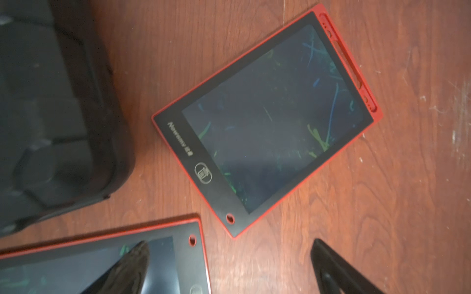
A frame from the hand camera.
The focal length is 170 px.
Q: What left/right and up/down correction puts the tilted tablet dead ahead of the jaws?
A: right by 37 mm and up by 34 mm
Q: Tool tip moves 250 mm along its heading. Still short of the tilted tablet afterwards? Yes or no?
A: no
